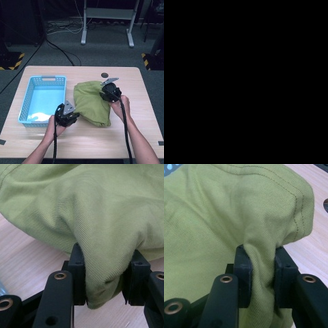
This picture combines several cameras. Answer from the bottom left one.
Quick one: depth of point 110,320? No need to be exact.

Roughly 16 cm from the viewpoint.

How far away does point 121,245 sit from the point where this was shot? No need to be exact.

Estimated at 8 cm.

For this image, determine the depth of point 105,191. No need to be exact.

The camera is 12 cm from point 105,191.

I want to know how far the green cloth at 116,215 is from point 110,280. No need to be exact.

Around 4 cm, point to point.

